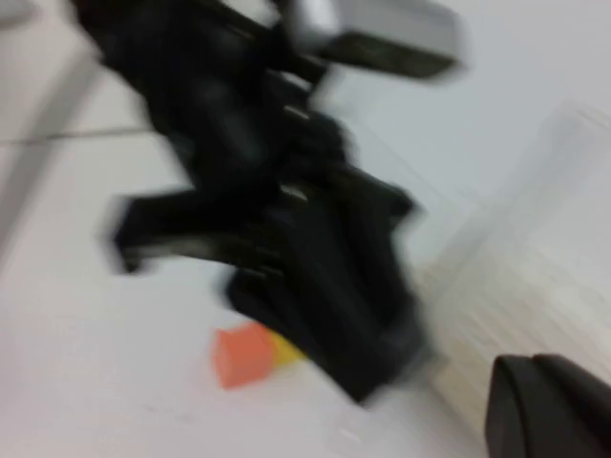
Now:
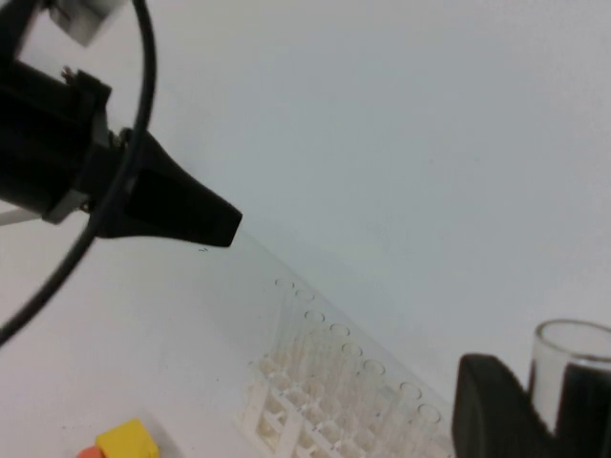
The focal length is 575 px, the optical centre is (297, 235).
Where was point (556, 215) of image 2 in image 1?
out of view
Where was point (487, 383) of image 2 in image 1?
on the gripper
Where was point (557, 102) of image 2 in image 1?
out of view
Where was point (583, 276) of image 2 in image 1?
out of view
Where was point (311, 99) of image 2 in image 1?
out of view
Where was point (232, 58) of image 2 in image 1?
out of view
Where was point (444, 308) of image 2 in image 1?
[595, 217]
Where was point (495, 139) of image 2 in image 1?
out of view
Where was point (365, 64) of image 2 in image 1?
out of view
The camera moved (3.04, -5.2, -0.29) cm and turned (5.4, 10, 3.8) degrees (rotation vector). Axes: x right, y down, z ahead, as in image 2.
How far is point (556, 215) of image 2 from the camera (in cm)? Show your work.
In image 1: out of view, so can't triangulate
Estimated depth ≈ 47.4 cm
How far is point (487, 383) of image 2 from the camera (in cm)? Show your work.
In image 1: it moves with the camera, so can't triangulate
Estimated depth ≈ 9.9 cm
